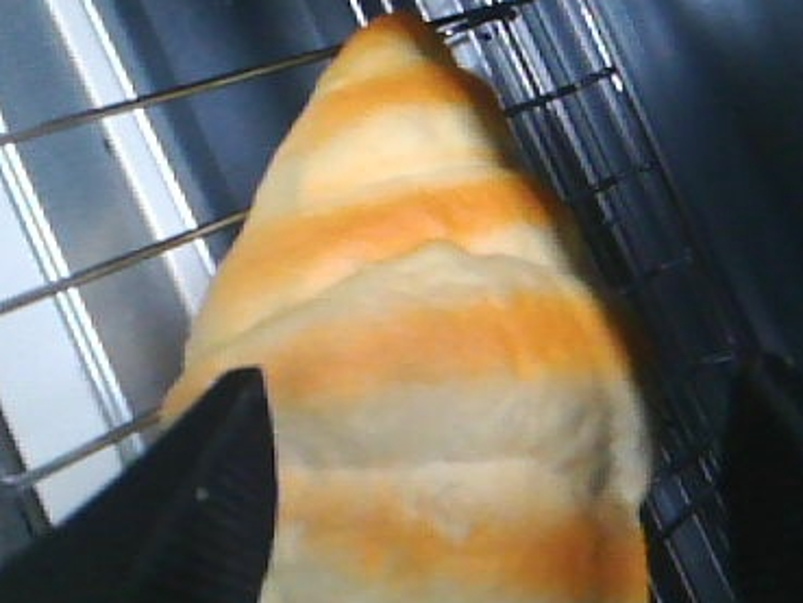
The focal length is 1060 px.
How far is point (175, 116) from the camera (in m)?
0.218
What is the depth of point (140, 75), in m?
0.216
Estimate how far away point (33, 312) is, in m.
0.190
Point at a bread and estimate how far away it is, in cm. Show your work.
Position in the image: (421, 312)
Endpoints: (188, 353), (632, 353)
Size in the image = 632 − 188 = 444 px
Actual size ≈ 6.5 cm
Distance from the camera = focal length × actual size / size in the image = 1060 × 6.5 / 444 = 15.5 cm
